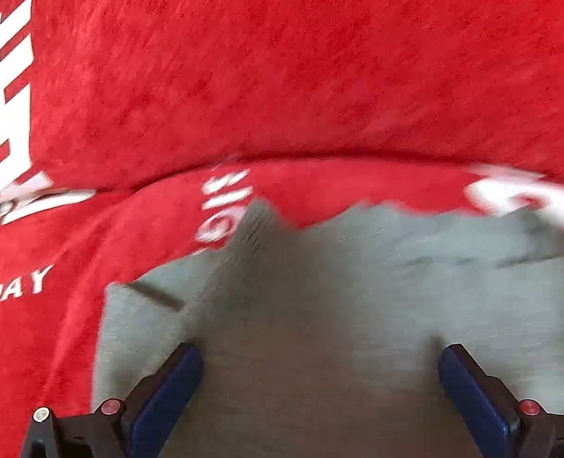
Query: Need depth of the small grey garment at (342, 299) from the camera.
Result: around 0.138 m
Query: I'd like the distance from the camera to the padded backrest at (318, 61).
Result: around 0.143 m
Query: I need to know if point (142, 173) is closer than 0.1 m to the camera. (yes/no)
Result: no
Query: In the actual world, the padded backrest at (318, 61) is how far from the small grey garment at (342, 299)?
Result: around 0.131 m
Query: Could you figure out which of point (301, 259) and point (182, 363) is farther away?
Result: point (301, 259)
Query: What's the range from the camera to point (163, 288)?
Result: around 0.148 m
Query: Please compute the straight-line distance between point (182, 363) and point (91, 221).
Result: around 0.231 m
